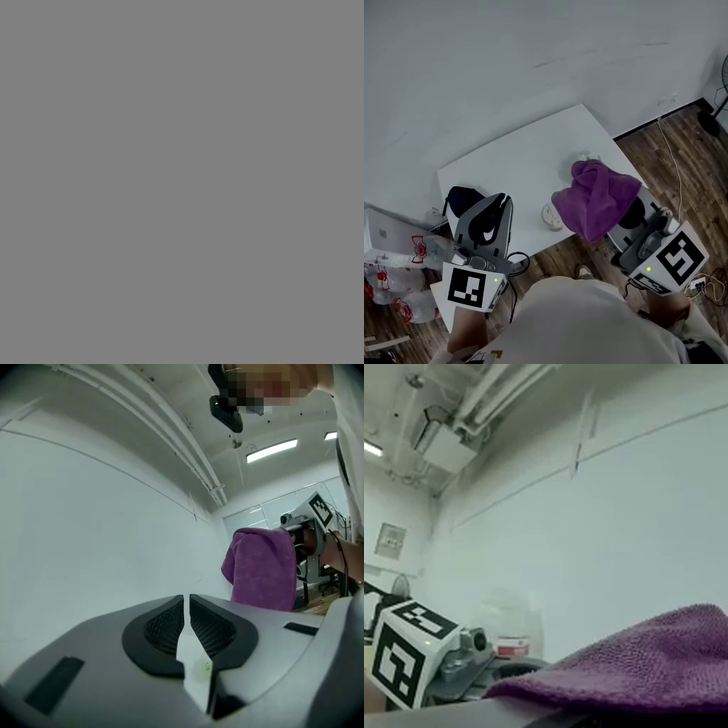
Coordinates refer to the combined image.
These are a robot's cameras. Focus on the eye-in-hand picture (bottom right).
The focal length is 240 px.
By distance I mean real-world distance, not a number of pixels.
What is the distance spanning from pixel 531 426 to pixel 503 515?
869 mm

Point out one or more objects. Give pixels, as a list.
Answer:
- cloth [677, 665]

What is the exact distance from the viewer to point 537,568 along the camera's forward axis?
145.3 cm

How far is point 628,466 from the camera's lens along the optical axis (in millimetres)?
1069

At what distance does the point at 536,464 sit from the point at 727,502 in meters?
1.48

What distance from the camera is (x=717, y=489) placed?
2.175 ft

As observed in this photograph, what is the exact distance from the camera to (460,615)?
2378 mm

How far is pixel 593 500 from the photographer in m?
1.21

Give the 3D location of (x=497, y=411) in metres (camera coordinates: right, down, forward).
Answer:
(-0.469, -1.067, 2.037)

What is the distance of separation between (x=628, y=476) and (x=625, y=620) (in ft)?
2.08

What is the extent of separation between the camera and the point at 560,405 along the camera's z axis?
193.5 centimetres

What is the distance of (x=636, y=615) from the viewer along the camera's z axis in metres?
0.83

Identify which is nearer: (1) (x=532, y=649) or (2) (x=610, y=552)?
(2) (x=610, y=552)

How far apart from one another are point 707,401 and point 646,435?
1.084 feet

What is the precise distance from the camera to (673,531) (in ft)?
2.55

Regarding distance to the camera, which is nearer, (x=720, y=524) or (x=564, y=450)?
(x=720, y=524)

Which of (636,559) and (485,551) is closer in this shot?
(636,559)

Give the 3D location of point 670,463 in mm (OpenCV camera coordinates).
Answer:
(471, -342, 866)
